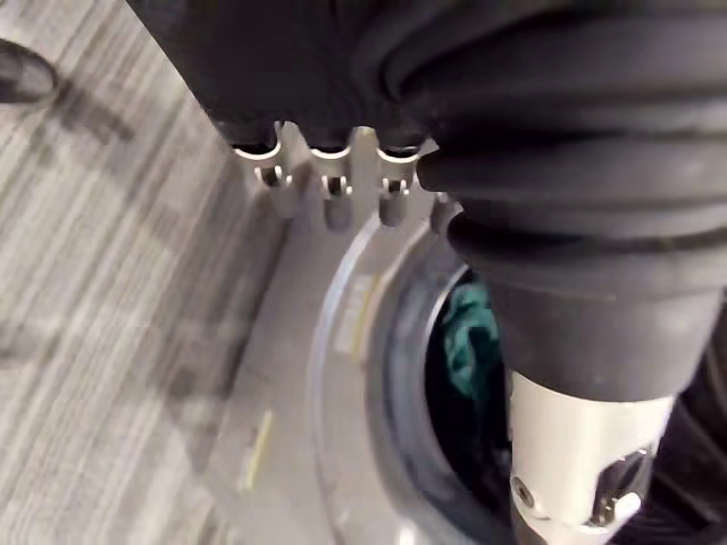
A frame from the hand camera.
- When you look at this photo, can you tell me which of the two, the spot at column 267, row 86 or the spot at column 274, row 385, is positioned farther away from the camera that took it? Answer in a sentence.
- The spot at column 274, row 385 is the farther one.
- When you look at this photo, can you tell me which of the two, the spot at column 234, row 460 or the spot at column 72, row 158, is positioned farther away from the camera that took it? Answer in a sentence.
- The spot at column 234, row 460 is the farther one.
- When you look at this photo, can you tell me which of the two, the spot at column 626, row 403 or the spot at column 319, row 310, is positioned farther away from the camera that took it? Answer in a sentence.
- The spot at column 319, row 310 is the farther one.
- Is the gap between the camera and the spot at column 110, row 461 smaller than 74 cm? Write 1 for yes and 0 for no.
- 1
